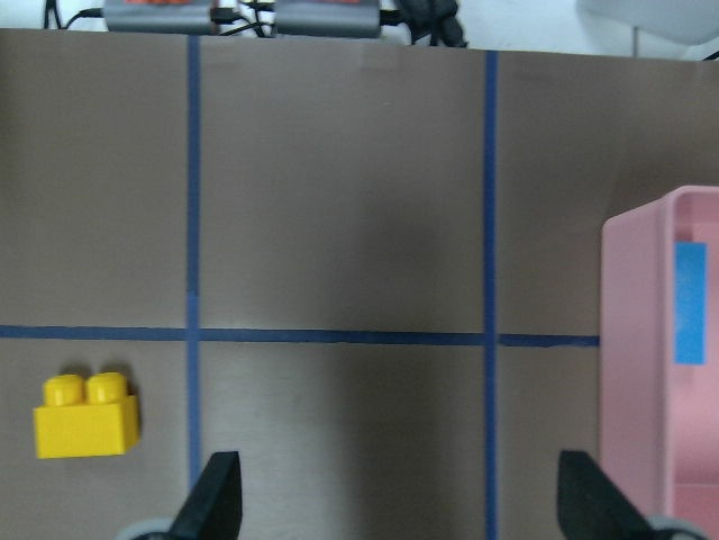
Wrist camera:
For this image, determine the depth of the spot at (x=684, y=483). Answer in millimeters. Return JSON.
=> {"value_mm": 432}
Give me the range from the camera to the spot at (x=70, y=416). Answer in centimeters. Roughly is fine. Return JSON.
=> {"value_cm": 38}
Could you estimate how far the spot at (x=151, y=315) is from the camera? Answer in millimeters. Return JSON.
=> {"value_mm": 414}
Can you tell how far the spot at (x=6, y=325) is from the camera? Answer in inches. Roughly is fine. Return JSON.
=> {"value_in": 16}
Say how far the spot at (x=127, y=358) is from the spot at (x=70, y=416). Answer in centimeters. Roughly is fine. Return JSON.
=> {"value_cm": 6}
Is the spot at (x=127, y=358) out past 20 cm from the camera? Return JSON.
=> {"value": true}
